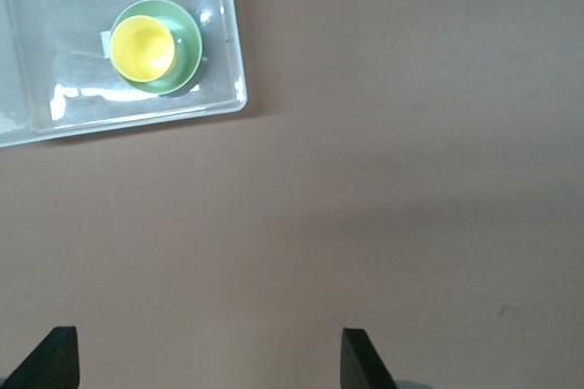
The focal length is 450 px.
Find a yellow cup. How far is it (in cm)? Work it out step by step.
Position in the image: (143, 45)
Edges: (142, 15), (142, 81)
Apparent span = 81 − 15 = 66 px
Real span ≈ 7.6 cm
Depth = focal length × real span / apparent span = 450 × 7.6 / 66 = 51.8 cm
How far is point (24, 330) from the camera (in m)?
0.678
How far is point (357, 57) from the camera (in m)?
0.608
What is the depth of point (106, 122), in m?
0.631
